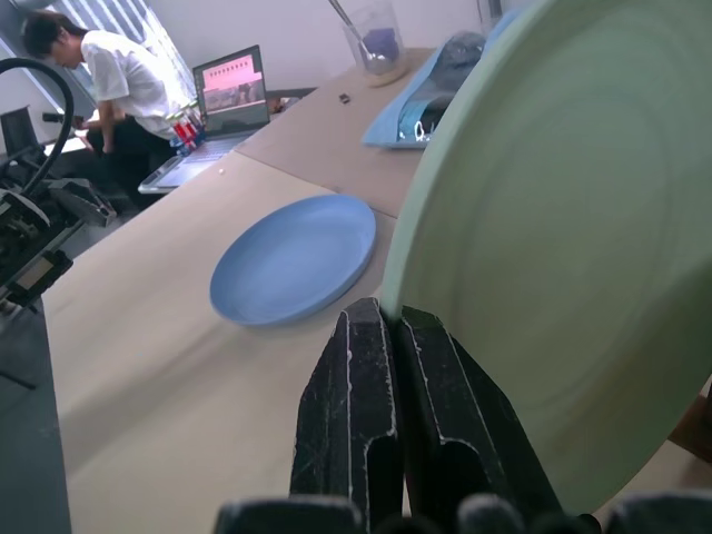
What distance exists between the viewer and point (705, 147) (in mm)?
140

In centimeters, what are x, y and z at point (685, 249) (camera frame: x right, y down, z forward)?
(11.9, -0.7, 15.4)

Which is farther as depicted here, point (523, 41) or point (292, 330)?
point (292, 330)

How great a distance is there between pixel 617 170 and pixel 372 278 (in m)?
0.286

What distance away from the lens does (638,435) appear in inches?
6.26

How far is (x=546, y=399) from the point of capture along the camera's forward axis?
14.2cm

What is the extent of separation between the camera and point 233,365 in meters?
0.396

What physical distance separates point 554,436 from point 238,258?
411mm

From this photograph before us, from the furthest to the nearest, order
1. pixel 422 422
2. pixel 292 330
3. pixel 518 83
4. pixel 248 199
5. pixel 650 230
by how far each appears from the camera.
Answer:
pixel 248 199, pixel 292 330, pixel 650 230, pixel 518 83, pixel 422 422

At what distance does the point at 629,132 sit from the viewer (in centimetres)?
12.7

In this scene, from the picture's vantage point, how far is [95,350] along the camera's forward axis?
49.8cm

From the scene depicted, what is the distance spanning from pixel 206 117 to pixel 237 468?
1343mm

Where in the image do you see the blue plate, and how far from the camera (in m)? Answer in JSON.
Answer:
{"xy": [295, 257], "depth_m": 0.475}

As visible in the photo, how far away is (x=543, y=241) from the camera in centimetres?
12.3

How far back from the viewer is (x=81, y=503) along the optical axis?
0.348 m

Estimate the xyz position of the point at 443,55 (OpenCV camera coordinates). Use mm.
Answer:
(128, -297, 601)

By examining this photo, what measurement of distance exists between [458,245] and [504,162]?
2.4 centimetres
